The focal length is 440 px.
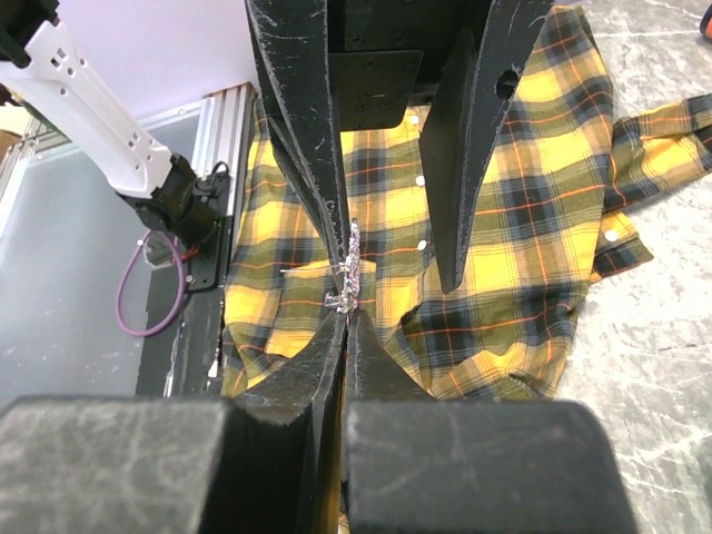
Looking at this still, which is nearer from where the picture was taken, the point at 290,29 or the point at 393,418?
the point at 393,418

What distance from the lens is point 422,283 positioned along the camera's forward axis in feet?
1.55

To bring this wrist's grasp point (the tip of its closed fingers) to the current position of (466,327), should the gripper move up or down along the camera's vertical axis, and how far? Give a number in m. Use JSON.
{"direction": "down", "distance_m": 0.045}

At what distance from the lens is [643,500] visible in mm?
367

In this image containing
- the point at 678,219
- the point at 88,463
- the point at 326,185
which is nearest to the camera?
the point at 88,463

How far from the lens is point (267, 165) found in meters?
0.66

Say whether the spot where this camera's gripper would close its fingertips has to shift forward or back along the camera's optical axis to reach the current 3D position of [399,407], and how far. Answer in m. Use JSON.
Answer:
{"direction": "back", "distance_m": 0.116}

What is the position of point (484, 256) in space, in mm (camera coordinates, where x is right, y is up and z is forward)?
(127, 9, 465)

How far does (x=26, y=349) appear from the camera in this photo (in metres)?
0.66

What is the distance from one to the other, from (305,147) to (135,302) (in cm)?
59.3

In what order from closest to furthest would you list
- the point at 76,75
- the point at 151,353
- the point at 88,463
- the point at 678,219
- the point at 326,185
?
1. the point at 88,463
2. the point at 326,185
3. the point at 76,75
4. the point at 678,219
5. the point at 151,353

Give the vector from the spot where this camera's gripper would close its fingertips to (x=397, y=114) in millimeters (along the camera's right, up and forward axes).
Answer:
(20, 84, 40)

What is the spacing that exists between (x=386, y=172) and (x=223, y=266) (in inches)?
10.23

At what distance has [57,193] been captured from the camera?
80.8cm

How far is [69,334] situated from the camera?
25.40 inches

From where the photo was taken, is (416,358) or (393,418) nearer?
(393,418)

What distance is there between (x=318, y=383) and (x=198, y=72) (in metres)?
0.81

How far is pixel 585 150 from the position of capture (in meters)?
0.48

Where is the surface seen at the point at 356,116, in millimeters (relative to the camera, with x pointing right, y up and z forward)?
(-3, 64, 187)

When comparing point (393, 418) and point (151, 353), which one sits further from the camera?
point (151, 353)

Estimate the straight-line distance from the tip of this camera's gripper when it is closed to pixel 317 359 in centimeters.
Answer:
5.2

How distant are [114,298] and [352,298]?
63.0 cm

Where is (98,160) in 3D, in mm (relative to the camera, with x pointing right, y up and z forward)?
(-283, 111, 462)

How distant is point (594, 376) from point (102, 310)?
65.2 cm

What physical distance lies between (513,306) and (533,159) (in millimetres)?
178

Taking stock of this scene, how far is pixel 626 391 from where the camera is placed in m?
0.41

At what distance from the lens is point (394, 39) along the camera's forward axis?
0.15 metres
